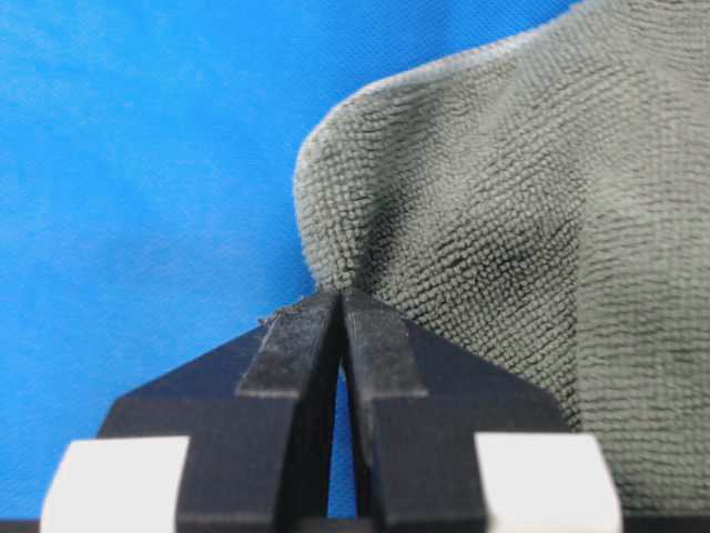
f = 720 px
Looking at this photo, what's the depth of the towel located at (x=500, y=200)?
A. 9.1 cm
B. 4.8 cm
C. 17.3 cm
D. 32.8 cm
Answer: C. 17.3 cm
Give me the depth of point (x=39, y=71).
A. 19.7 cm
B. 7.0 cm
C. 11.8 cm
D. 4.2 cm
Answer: A. 19.7 cm
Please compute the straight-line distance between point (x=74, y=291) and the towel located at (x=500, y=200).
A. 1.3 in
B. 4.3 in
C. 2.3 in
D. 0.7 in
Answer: B. 4.3 in
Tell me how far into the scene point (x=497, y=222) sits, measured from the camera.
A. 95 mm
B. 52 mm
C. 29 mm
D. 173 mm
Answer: D. 173 mm
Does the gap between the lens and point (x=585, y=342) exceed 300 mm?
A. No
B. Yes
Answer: A. No
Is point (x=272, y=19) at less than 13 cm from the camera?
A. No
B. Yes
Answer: A. No
